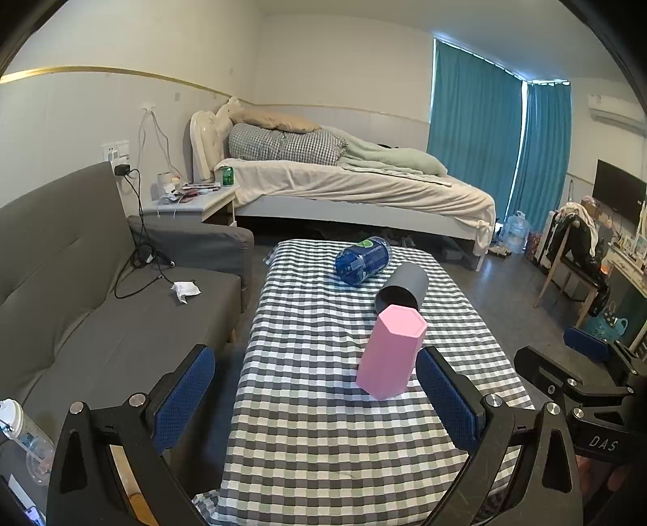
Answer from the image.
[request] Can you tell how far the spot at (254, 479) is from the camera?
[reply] approximately 167mm
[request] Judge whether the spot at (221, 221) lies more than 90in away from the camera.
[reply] no
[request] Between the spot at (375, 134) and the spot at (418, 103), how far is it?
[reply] approximately 735mm
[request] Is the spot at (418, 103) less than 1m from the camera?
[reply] no
